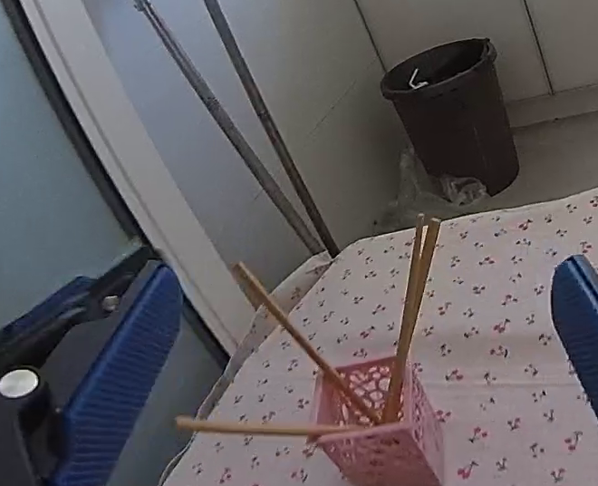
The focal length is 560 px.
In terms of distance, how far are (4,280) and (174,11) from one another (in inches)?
20.75

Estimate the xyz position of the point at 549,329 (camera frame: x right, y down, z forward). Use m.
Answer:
(0.227, 0.089, 0.479)

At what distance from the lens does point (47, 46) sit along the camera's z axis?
508 millimetres

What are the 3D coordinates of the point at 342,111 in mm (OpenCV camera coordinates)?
(93, -285, 1196)

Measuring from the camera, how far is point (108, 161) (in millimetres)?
570

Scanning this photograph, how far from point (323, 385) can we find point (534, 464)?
7.00 inches

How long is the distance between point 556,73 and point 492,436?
3.396ft

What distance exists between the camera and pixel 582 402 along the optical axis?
16.08 inches

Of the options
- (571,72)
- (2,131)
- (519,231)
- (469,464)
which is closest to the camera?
(469,464)

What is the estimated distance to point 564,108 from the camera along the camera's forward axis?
1.226 metres

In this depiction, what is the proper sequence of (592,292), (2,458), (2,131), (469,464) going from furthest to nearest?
(2,131)
(469,464)
(592,292)
(2,458)

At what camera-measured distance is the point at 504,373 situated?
0.477m

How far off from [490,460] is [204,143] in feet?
2.038

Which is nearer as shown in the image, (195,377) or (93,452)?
(93,452)

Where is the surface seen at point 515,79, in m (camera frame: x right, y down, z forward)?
(0.520, -0.384, 1.231)

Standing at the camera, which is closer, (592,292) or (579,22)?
(592,292)

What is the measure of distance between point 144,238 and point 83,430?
54.6cm

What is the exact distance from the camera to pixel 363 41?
1299 mm

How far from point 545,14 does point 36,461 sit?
4.242 feet

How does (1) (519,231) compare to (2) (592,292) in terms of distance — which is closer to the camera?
(2) (592,292)

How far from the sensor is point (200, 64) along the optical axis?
33.43 inches

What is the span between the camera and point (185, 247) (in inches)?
25.80

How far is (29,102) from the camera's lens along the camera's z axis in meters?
0.508
